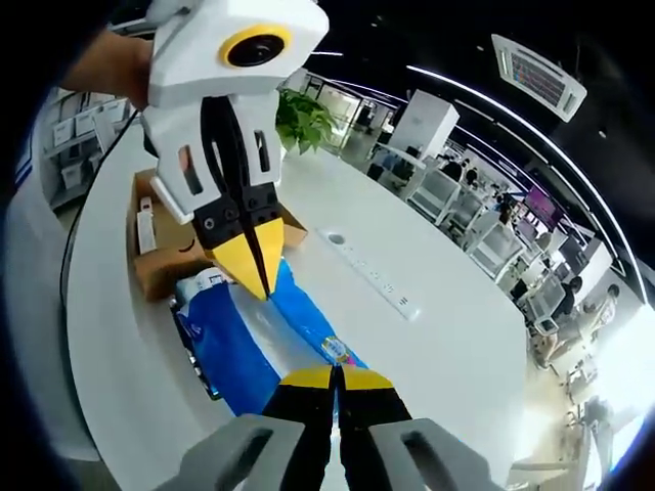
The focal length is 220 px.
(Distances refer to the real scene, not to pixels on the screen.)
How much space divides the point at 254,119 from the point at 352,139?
19.780ft

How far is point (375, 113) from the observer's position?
4982 mm

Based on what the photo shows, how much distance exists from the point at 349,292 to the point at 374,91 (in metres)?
6.613

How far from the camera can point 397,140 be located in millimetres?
4674

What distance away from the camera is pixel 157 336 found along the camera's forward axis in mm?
202

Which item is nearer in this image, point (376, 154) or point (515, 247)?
point (515, 247)

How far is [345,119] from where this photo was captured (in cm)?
533.2

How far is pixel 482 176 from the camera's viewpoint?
5069 millimetres

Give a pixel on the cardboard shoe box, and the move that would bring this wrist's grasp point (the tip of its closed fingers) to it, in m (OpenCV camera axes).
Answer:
(164, 261), offset (-0.231, -0.059, 0.083)

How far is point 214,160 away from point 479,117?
19.942ft

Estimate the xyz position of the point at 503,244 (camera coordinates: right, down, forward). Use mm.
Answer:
(1625, -192, 1660)

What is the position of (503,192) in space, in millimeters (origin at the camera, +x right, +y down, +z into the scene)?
(4938, -2139, 4784)

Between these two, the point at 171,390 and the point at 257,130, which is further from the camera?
the point at 171,390

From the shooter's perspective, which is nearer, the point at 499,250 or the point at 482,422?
the point at 482,422

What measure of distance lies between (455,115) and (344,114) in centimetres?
320.1

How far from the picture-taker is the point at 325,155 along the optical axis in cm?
108.3

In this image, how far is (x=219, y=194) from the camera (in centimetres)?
9.3

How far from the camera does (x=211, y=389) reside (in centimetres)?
19.2
